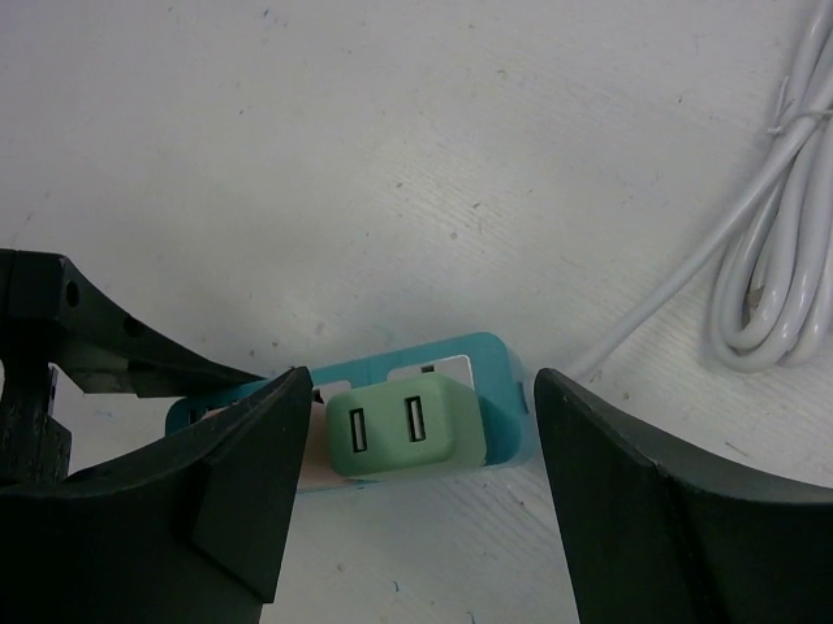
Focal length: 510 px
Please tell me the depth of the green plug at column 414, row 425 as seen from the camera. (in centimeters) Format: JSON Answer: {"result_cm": 15.5}
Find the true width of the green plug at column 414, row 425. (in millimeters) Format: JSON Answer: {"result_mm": 30}
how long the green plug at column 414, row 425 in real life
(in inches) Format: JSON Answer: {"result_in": 1.9}
